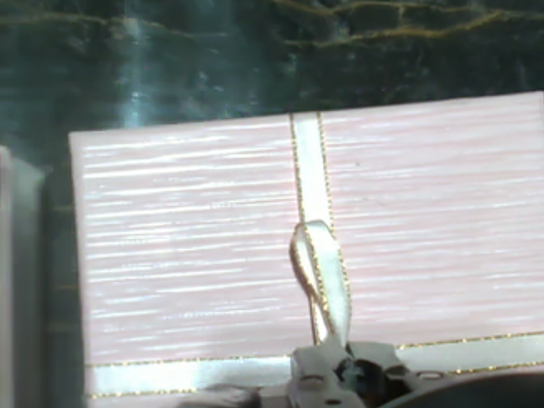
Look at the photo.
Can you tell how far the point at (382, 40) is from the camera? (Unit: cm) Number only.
36.8
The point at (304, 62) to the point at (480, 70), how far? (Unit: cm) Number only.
8.5
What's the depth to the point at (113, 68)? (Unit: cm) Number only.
35.2
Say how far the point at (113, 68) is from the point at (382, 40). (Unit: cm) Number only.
13.0
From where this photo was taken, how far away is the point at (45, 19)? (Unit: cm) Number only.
35.1
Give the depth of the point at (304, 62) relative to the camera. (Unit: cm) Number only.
36.2
